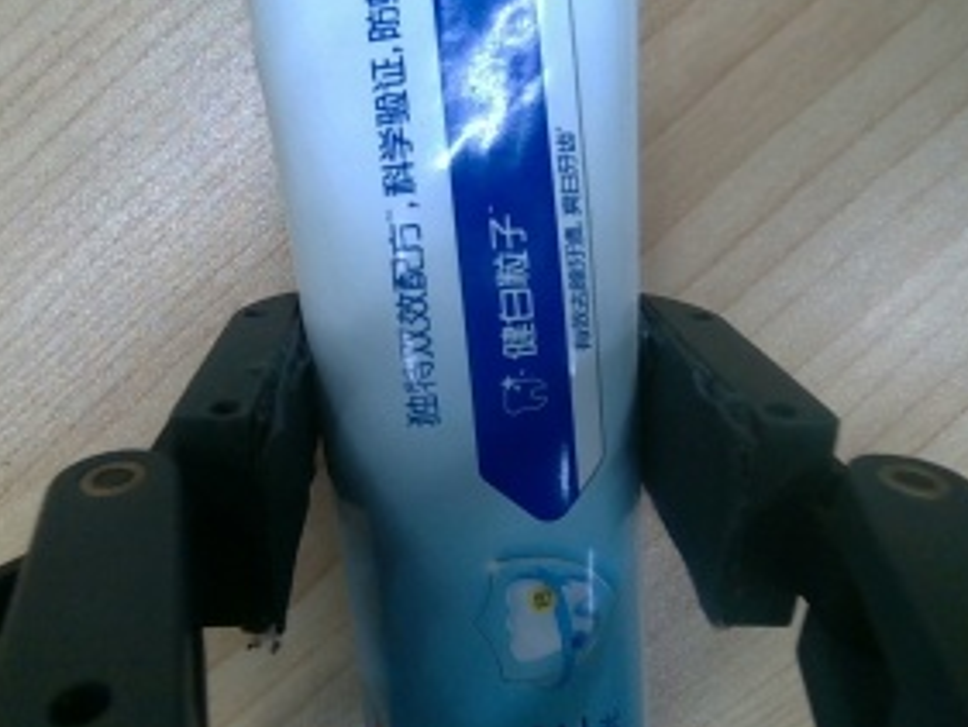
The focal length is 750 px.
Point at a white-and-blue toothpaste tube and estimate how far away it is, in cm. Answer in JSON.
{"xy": [446, 60], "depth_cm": 6.8}
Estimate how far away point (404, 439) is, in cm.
7.4
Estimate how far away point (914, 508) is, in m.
0.065
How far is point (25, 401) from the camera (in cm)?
10.9
